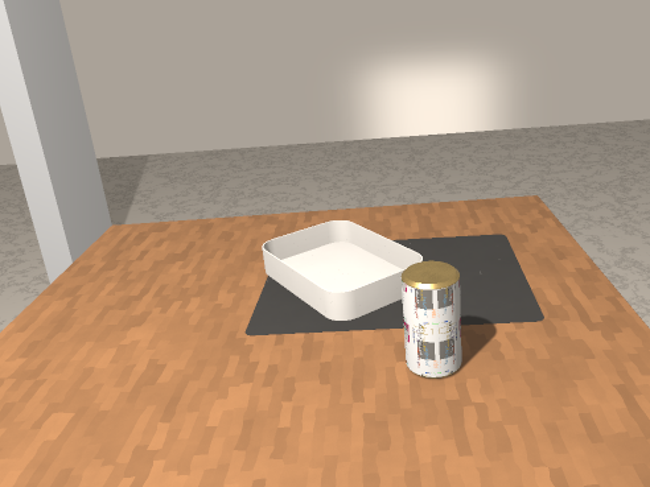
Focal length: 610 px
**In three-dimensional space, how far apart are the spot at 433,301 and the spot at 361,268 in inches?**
12.9 in

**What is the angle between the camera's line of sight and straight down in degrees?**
67°

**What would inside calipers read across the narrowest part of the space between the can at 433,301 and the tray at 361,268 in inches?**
4.6 in

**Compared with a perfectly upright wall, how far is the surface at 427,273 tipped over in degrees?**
90°

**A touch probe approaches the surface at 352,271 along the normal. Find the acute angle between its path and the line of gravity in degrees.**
0°

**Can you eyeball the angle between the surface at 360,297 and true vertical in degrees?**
0°

